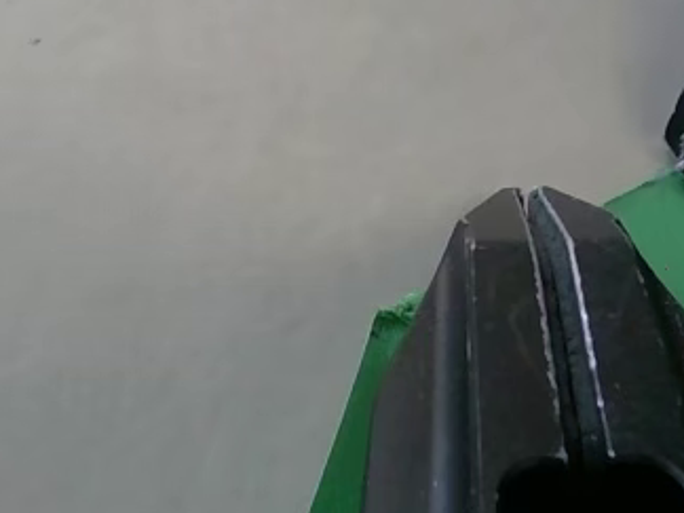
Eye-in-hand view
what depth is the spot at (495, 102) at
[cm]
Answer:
11.0 cm.
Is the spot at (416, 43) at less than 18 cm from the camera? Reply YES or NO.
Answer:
YES.
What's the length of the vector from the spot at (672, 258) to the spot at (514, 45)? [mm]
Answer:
38 mm.
